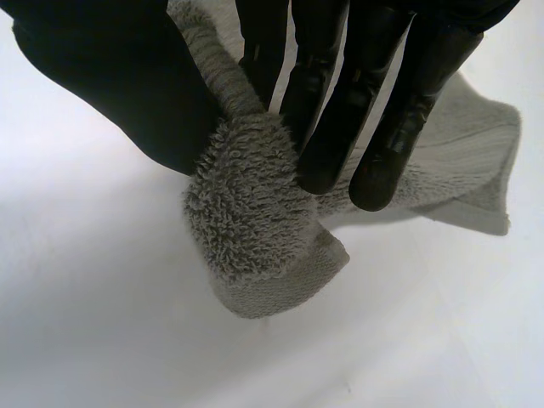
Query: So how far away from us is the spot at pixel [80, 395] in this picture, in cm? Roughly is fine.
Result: It's 17 centimetres away.
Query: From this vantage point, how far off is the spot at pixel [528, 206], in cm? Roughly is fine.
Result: The spot at pixel [528, 206] sits about 34 centimetres away.
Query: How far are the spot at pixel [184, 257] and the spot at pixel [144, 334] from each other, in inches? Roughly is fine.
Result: Looks like 2 inches.
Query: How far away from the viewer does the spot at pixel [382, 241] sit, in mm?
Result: About 248 millimetres from the camera.
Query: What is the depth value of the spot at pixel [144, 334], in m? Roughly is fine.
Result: 0.19 metres.
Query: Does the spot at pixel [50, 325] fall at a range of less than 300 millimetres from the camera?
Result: Yes
